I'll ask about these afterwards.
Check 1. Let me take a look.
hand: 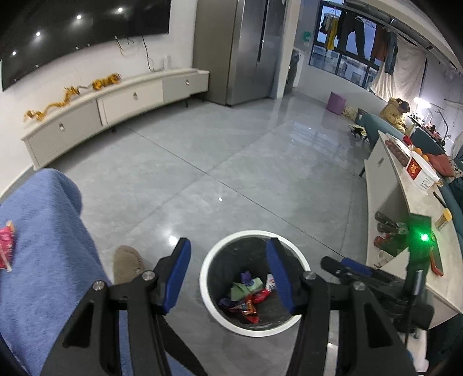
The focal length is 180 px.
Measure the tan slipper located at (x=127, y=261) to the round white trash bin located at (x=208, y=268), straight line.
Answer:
Approx. 31.7 centimetres
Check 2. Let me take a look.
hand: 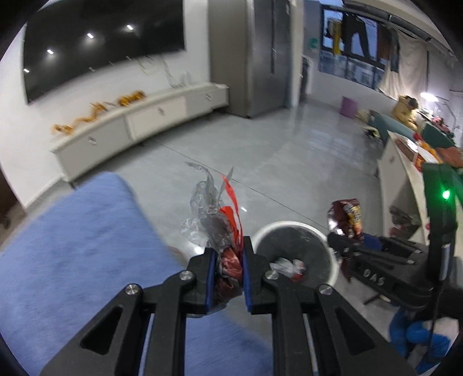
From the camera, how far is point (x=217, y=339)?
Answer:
Approx. 13.4 centimetres
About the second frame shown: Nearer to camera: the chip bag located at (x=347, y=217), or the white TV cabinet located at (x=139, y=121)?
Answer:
The chip bag
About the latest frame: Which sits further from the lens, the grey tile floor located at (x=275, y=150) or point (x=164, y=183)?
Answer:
The grey tile floor located at (x=275, y=150)
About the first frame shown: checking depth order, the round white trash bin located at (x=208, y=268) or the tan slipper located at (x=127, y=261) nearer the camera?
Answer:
The round white trash bin
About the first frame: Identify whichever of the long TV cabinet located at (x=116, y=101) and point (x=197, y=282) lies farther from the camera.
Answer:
The long TV cabinet located at (x=116, y=101)
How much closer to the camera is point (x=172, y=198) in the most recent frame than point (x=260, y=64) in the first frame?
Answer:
67.0 centimetres
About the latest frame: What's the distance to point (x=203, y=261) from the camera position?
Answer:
Approx. 9.2 centimetres
